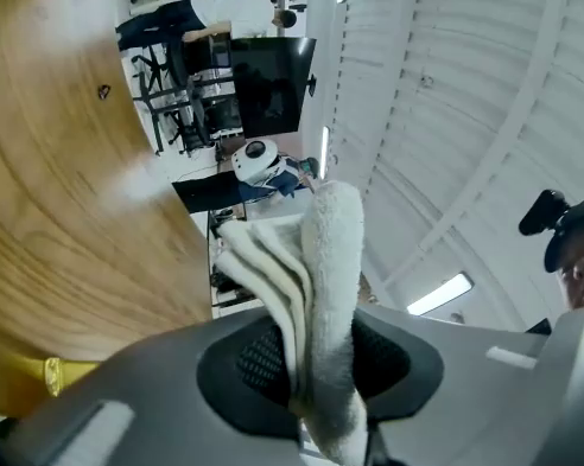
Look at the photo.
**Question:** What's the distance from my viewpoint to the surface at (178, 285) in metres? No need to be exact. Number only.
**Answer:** 0.5

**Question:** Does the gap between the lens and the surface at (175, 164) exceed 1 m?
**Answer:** yes

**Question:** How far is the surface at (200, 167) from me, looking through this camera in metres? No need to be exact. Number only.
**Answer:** 3.3

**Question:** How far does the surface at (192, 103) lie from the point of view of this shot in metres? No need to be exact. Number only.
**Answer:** 1.4

